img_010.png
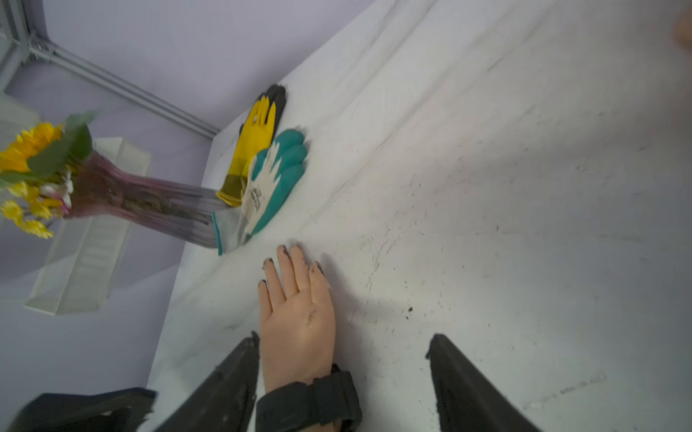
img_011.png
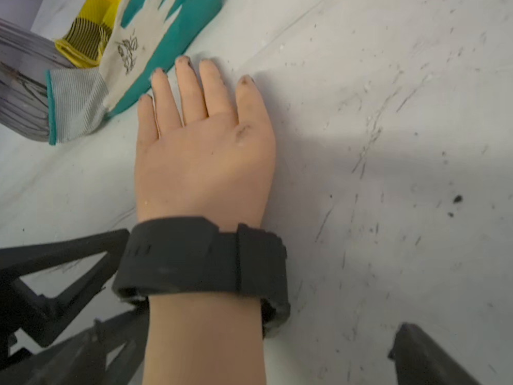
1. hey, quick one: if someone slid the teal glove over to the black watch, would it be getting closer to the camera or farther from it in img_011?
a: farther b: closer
b
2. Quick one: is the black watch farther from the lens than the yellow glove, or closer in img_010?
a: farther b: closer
b
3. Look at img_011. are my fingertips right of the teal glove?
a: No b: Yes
b
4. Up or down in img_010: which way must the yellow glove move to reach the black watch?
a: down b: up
a
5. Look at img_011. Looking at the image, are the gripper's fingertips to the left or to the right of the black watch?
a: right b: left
a
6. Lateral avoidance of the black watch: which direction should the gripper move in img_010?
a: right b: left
a
